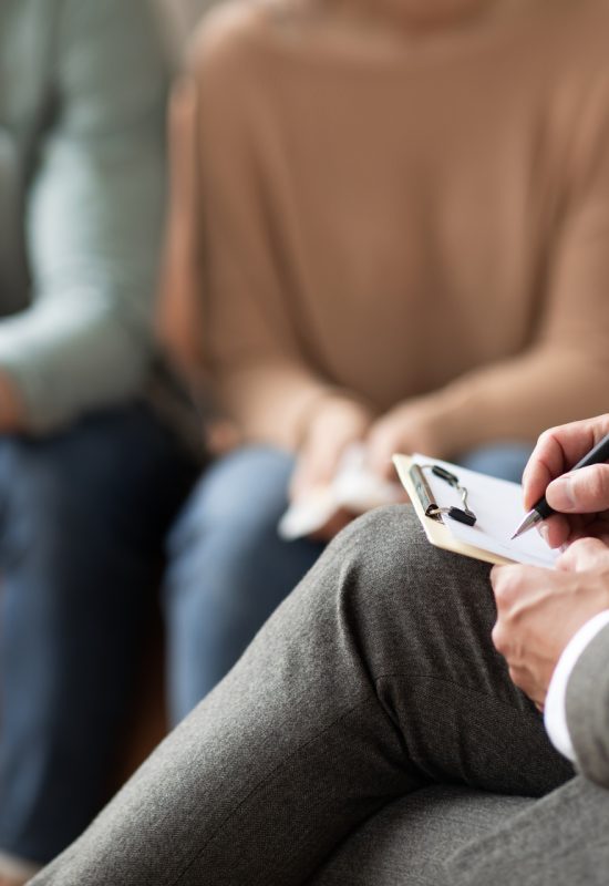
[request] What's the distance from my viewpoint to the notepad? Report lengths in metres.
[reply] Its depth is about 1.62m.
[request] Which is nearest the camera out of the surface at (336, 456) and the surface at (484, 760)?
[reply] Going with the surface at (484, 760).
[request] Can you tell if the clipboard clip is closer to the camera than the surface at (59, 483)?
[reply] yes
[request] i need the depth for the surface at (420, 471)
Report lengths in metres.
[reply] The depth is 1.64m.
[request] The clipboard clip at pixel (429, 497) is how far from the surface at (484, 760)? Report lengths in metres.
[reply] Best guess: 0.24m.
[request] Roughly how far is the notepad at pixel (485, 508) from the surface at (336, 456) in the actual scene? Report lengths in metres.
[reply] The distance is about 0.72m.
